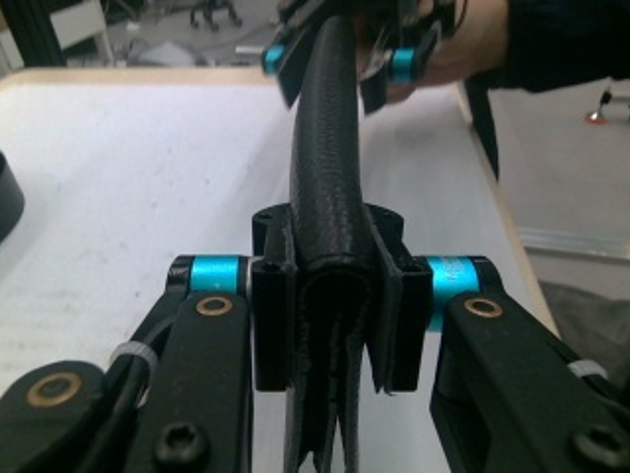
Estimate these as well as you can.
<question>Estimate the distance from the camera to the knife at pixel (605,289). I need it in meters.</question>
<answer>The camera can't see the knife from here.</answer>
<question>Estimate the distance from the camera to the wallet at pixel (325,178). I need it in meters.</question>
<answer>About 0.100 m.</answer>
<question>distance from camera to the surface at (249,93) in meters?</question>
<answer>About 0.437 m.</answer>
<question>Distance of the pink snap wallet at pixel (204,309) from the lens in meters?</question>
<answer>I can't find the pink snap wallet in this picture.</answer>
